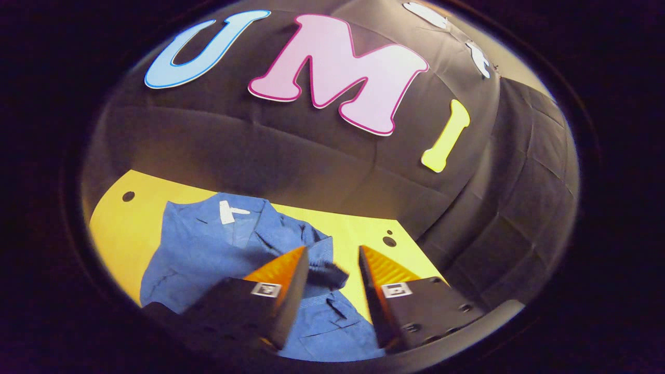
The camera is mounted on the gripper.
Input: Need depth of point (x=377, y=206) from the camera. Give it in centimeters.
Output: 54.4 cm.
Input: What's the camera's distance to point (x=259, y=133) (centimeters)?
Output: 32.2 cm.
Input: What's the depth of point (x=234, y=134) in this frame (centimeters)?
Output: 30.6 cm.
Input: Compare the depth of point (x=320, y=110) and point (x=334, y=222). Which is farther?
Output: Point (x=334, y=222).
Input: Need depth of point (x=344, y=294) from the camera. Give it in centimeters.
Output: 28.9 cm.
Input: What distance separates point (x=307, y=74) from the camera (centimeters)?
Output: 25.6 cm.
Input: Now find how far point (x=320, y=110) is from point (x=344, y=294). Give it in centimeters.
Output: 45.1 cm.
